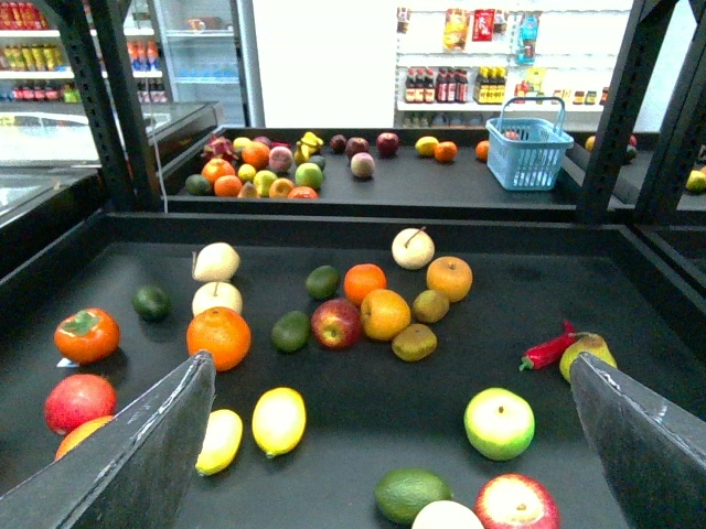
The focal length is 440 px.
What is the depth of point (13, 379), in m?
0.664
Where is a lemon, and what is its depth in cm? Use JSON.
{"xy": [280, 412], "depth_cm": 54.3}
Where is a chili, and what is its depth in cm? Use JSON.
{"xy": [537, 357], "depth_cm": 67.5}
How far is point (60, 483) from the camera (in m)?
0.063
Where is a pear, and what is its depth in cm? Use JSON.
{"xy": [589, 342], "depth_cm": 62.6}
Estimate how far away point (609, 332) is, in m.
0.765
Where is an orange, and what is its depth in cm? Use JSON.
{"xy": [218, 331], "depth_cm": 64.4}
